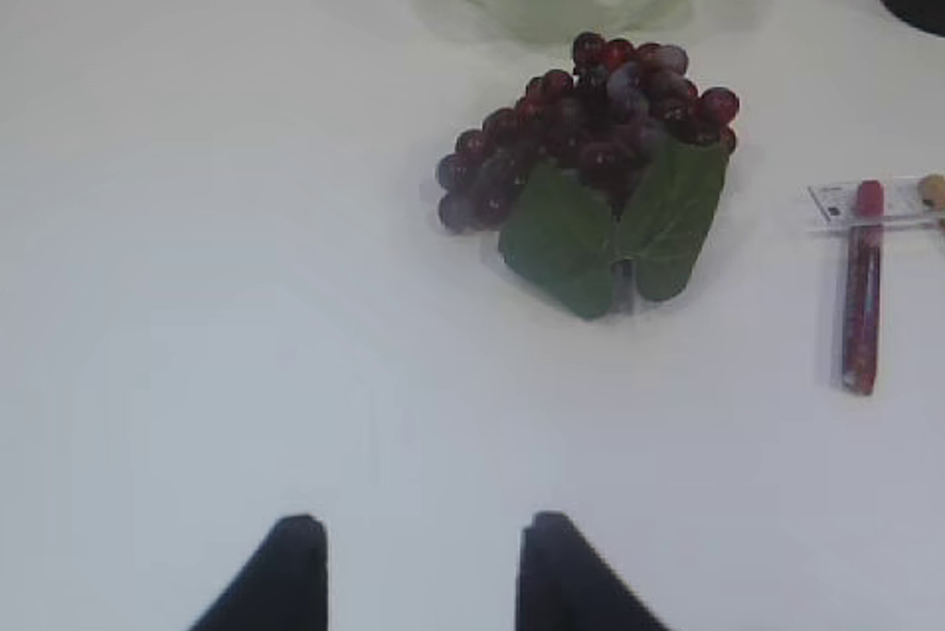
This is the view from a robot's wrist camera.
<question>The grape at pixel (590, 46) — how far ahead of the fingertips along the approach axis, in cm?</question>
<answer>42 cm.</answer>
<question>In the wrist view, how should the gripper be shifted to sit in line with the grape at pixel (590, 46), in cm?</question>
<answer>Right 9 cm and up 3 cm.</answer>
